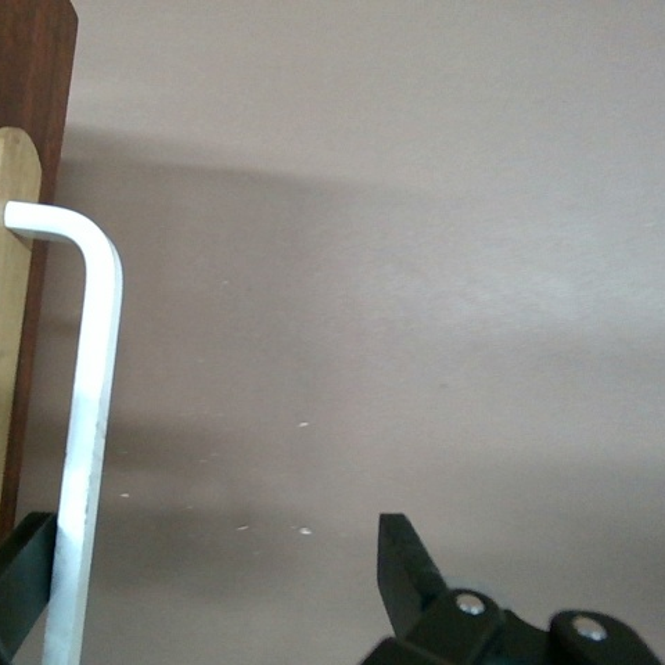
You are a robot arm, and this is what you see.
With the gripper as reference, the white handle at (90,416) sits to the left.
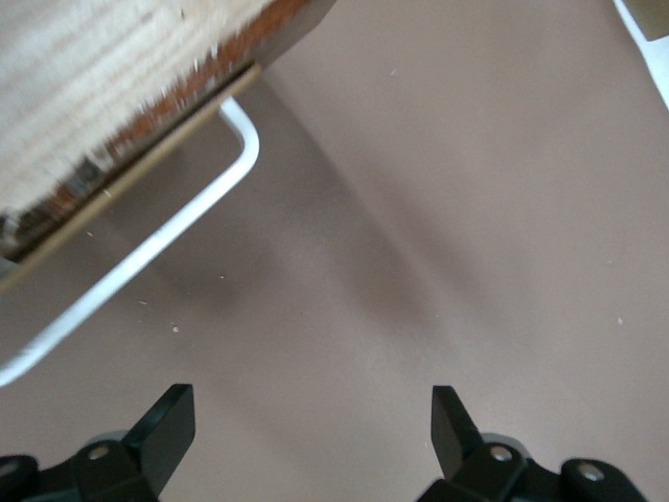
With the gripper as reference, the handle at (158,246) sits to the left.
